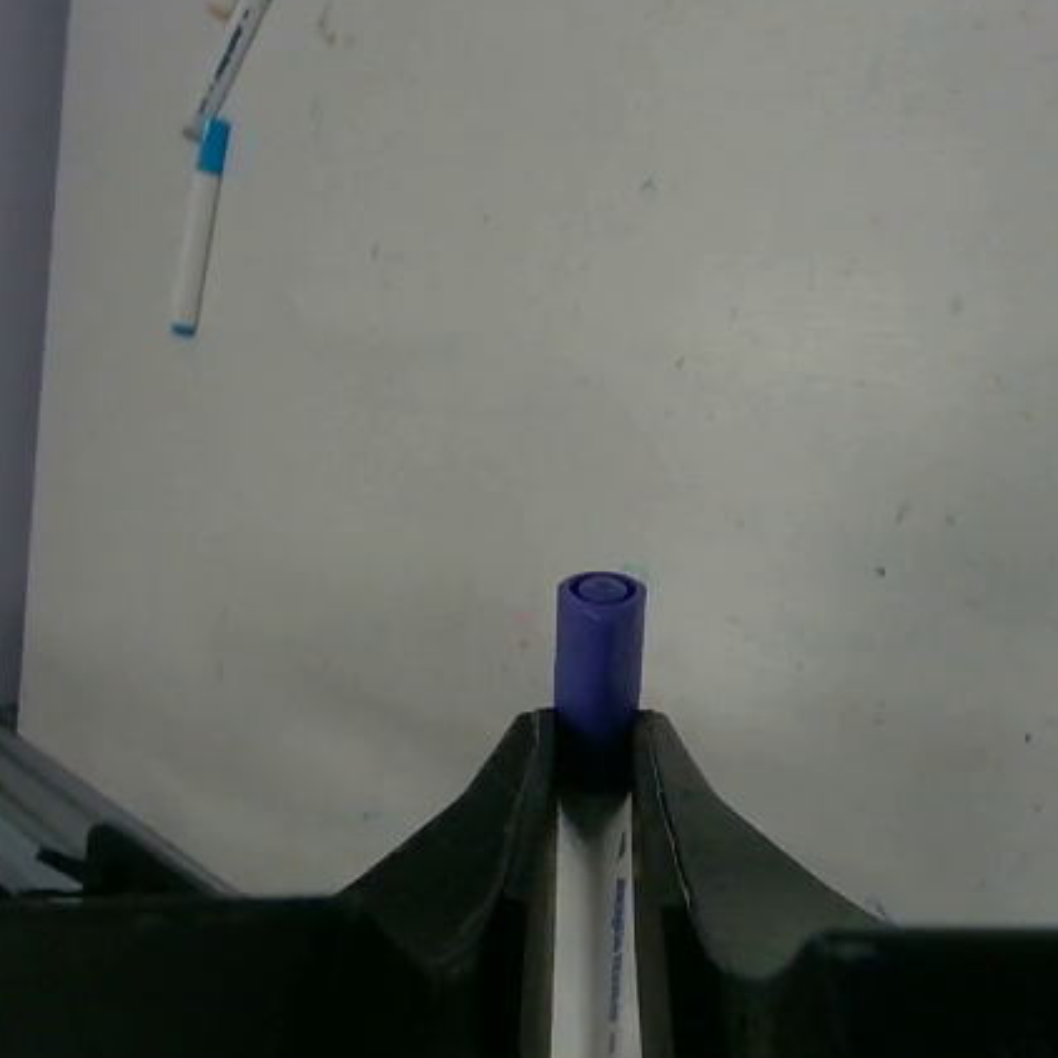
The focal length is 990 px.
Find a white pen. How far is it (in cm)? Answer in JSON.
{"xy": [214, 144], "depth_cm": 54.4}
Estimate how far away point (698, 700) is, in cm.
36.0
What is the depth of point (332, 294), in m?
0.487
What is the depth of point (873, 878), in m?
0.319
